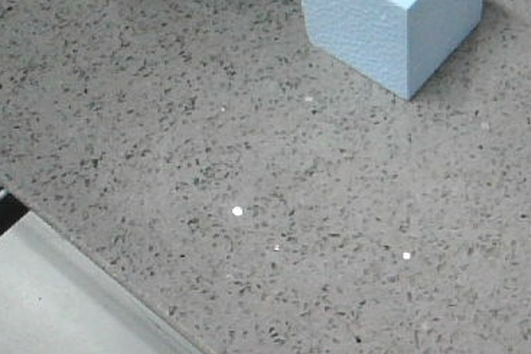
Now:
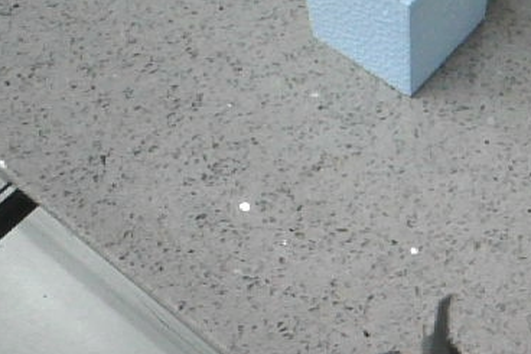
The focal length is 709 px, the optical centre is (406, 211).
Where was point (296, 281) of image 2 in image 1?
[288, 286]
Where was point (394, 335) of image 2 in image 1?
[386, 341]
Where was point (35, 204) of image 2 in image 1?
[26, 208]
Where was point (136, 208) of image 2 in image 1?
[128, 213]
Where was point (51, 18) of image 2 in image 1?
[44, 20]
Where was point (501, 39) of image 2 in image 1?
[496, 44]
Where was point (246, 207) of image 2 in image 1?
[238, 211]
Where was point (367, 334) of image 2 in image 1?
[358, 340]
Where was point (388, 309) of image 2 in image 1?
[381, 315]
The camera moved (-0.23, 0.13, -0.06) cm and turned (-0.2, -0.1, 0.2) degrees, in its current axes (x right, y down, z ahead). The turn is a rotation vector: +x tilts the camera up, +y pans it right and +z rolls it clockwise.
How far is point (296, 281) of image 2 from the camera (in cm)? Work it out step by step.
Same point in image 1: (288, 286)
Lens distortion: small
With the camera's turn undone = (288, 286) rotated by (0.2, 0.1, -0.2) degrees = (290, 284)
Parallax in x = 290 − 296 = -6 px, too small to triangulate
Depth by eye ≈ 28.1 cm
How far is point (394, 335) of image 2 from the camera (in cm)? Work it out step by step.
Same point in image 1: (386, 341)
Lens distortion: small
With the camera's turn undone = (386, 341) rotated by (0.2, 0.1, -0.2) degrees = (388, 339)
Parallax in x = 388 − 394 = -6 px, too small to triangulate
Depth by eye ≈ 27.1 cm
